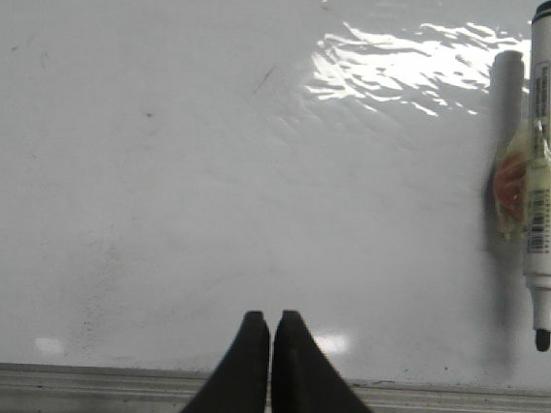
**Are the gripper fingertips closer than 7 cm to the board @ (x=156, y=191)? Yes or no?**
no

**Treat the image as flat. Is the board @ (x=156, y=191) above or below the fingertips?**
above

